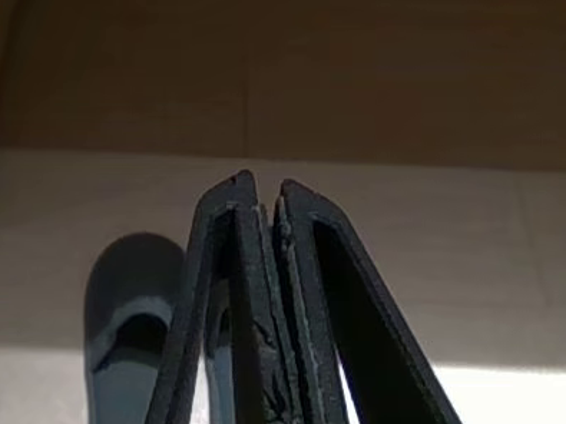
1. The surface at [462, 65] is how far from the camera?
approx. 119.6 cm
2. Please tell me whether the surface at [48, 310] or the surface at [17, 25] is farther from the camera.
the surface at [17, 25]
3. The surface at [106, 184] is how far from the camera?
approx. 101.3 cm
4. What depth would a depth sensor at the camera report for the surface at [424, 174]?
approx. 106.8 cm
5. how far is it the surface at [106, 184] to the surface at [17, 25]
approx. 29.7 cm
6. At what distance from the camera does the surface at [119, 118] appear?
approx. 107.7 cm
